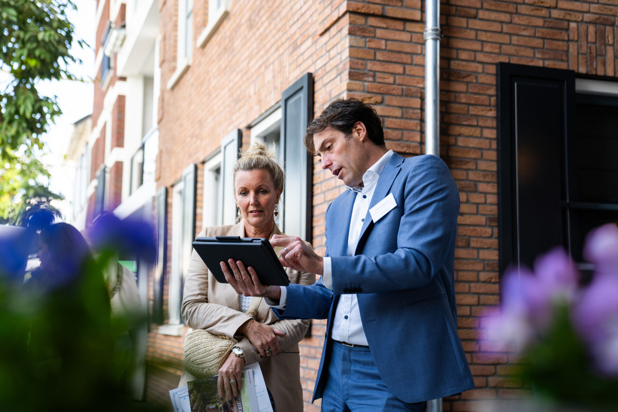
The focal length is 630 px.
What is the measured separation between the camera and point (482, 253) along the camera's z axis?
15.7ft

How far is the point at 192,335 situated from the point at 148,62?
15.0m

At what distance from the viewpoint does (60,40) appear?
8727mm

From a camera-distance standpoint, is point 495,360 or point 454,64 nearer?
point 495,360

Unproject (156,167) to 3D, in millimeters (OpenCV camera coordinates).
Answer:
(-2879, -722, 11844)

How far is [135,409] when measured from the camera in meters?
0.62

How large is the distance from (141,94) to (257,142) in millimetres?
15897

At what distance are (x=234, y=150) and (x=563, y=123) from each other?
140 inches

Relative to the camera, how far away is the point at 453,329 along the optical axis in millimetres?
2186

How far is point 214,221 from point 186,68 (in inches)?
109

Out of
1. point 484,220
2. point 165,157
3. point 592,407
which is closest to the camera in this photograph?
point 592,407

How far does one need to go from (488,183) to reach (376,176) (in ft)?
8.68

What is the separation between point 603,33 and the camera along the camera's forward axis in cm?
527

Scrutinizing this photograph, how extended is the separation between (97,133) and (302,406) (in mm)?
22894

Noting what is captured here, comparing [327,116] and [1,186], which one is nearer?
[327,116]

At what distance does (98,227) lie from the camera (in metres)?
0.62

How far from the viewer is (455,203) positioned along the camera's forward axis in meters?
2.20

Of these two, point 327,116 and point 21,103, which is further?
point 21,103

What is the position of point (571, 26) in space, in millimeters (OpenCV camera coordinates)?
(2175, -1484, 5184)

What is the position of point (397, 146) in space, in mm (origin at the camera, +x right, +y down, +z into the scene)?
(644, -434, 4574)

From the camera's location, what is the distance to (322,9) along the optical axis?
5051 millimetres

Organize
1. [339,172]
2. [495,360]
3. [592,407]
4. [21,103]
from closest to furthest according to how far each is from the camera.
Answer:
[592,407], [495,360], [339,172], [21,103]

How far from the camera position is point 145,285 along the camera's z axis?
2.08ft
